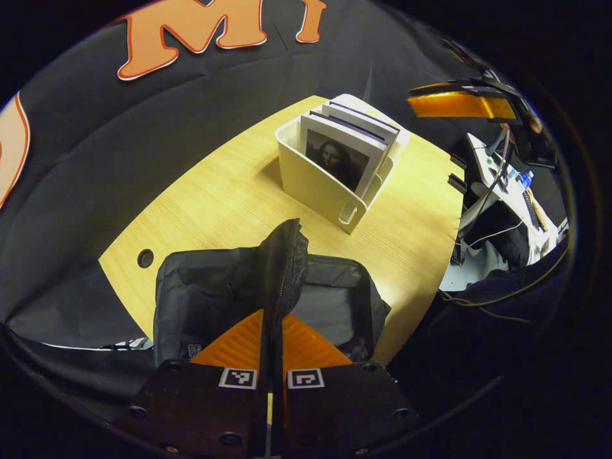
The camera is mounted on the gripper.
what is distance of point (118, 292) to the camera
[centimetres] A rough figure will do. 36
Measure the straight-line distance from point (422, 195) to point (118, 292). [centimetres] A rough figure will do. 100
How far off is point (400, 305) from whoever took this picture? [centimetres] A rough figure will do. 45
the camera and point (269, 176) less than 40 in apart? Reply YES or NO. YES
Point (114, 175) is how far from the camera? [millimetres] 292
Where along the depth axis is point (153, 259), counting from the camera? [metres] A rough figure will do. 0.42
